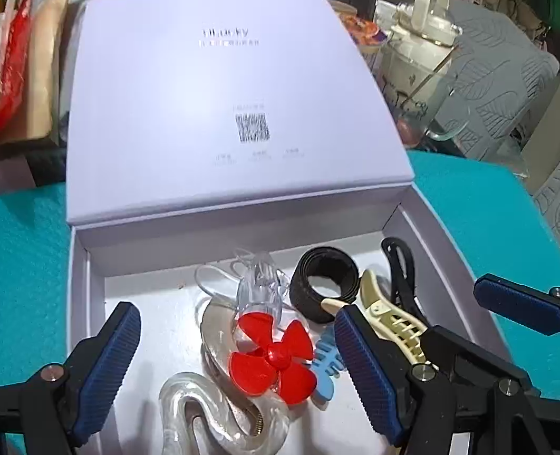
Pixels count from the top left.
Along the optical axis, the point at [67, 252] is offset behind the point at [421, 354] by 3 cm.
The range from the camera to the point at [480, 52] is 53 cm.
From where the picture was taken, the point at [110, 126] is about 16 cm away.
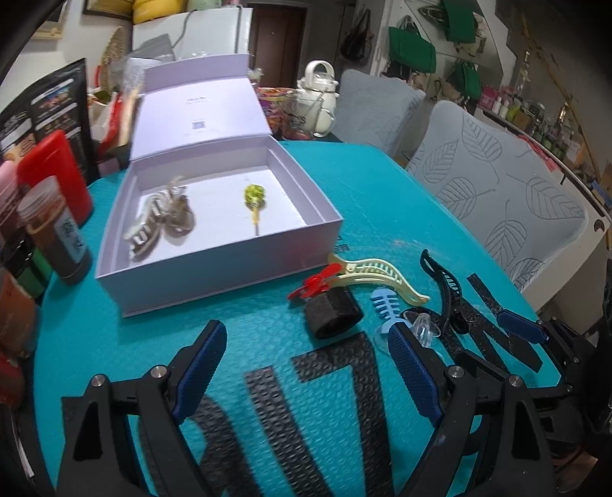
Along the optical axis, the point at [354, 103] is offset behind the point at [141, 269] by 61 cm.
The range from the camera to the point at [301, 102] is 43 cm.
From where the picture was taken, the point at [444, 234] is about 31 cm away.
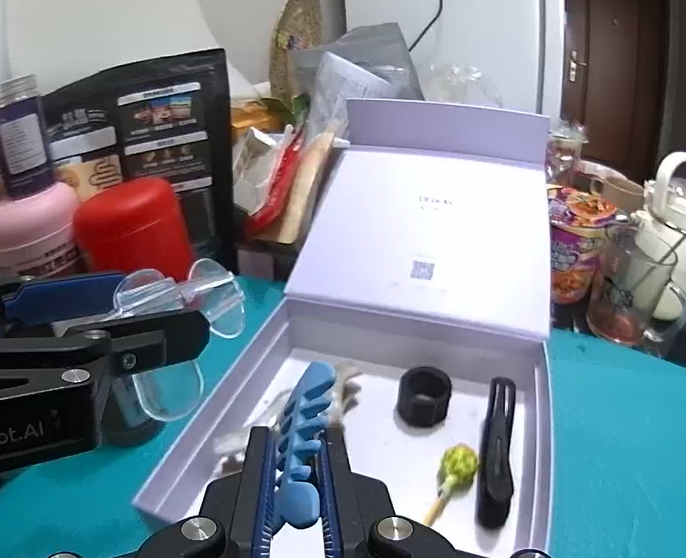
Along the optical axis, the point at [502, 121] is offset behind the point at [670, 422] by 13 cm.
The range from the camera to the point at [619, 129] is 307 cm.
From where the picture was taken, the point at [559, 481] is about 27 cm away.
